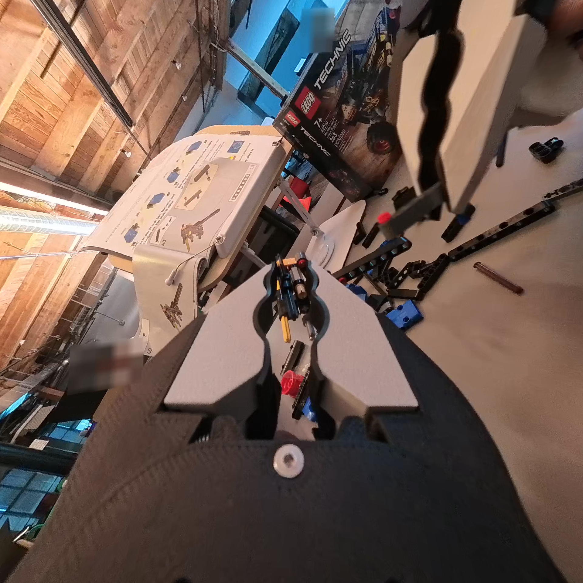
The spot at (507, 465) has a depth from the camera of 0.131 metres.
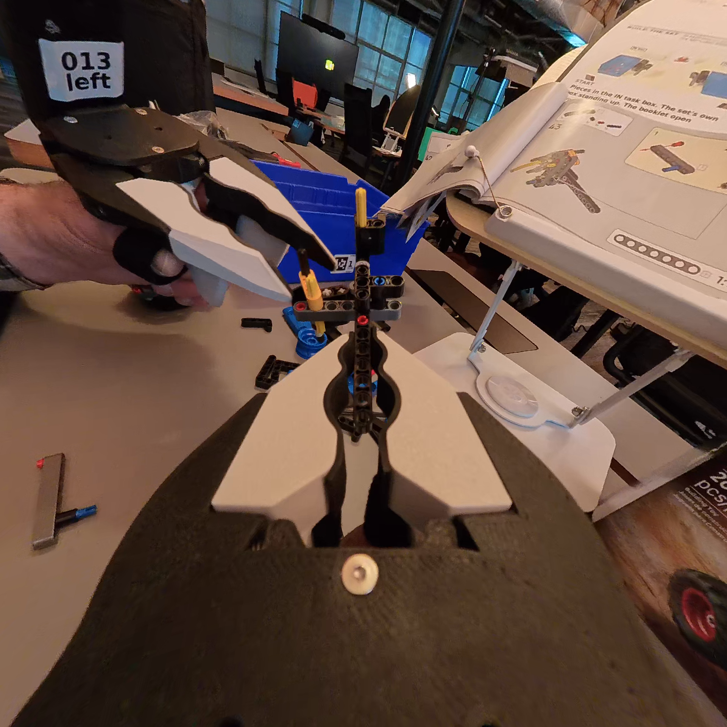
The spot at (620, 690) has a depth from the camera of 0.039 metres.
